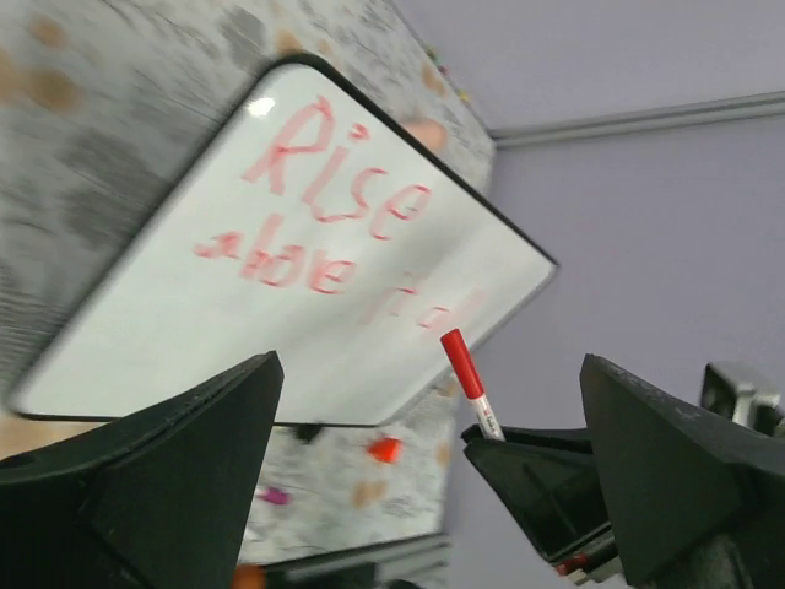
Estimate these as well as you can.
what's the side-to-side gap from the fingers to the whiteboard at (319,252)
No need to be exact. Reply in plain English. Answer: Close to 3 inches to the left.
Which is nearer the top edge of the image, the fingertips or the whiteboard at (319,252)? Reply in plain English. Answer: The whiteboard at (319,252) is nearer the top of the image than the fingertips.
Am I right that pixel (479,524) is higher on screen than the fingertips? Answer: No.
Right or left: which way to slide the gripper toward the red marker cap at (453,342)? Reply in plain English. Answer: Right!
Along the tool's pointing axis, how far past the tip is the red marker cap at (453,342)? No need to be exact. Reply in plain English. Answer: 3 inches in the pointing direction.
